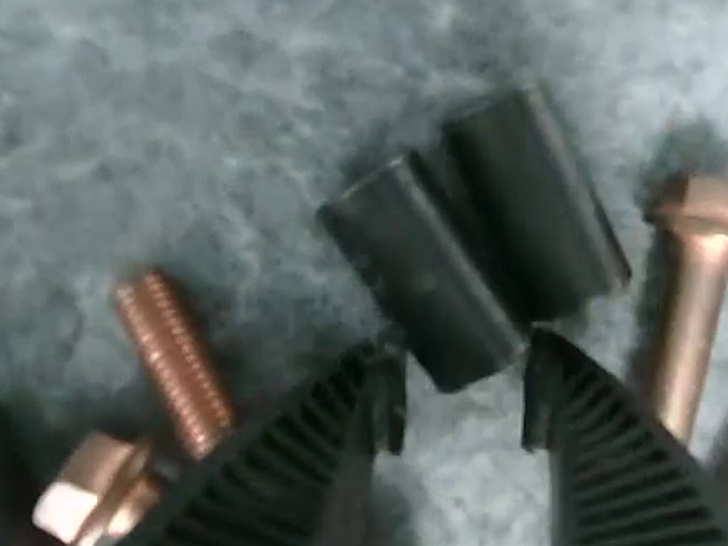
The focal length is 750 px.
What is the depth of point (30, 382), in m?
0.110
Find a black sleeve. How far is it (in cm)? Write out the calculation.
Position in the image: (414, 270)
Opposite edges: (365, 178), (492, 374)
Apparent size = sqrt((492 - 365)**2 + (374 - 178)**2) = 234 px
Real size ~ 3.3 cm
Distance = focal length * real size / apparent size = 750 * 3.3 / 234 = 10.6 cm
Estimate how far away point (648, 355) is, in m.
0.126
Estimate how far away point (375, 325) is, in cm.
11.8
